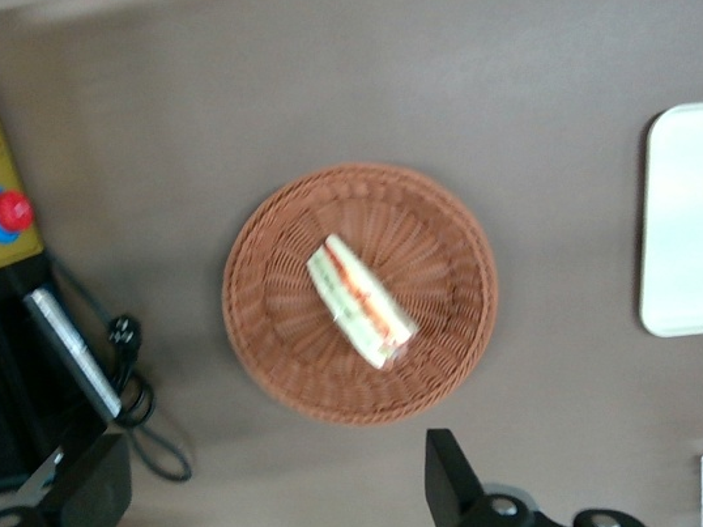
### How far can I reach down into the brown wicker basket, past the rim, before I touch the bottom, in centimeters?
4 centimetres

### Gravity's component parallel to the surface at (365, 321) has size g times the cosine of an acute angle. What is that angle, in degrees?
54°

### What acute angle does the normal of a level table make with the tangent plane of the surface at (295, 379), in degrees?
42°

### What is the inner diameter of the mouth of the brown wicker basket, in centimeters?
27 centimetres

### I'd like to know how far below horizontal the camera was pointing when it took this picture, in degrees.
76°

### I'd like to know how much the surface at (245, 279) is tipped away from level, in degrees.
55°

